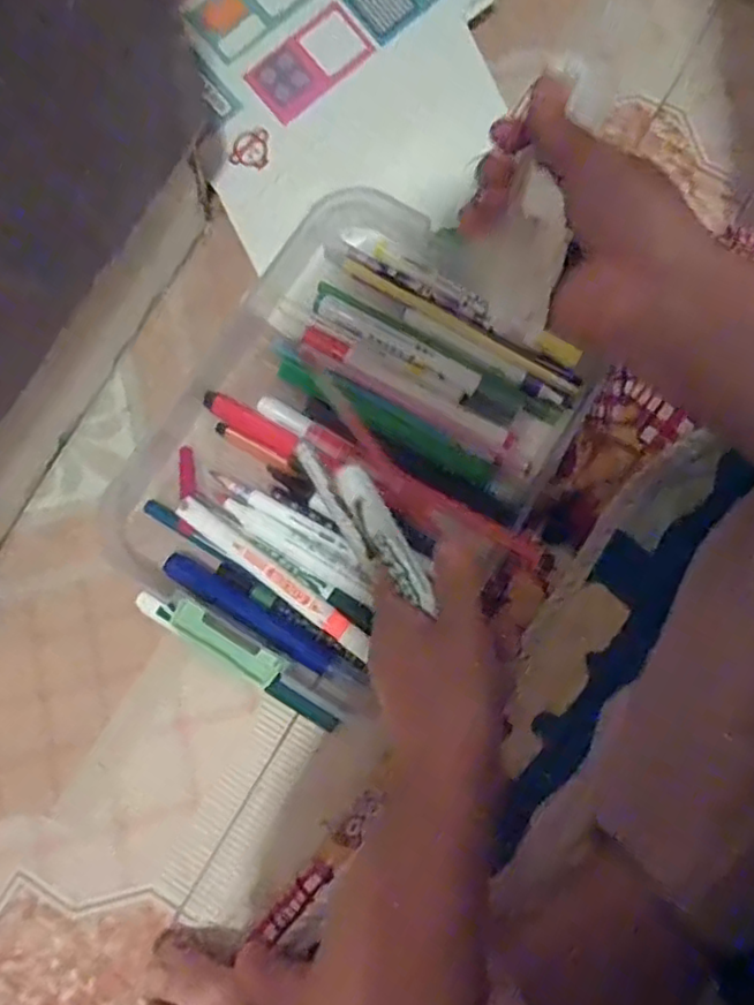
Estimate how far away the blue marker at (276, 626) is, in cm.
43.7
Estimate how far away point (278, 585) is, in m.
0.42
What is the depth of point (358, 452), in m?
0.43
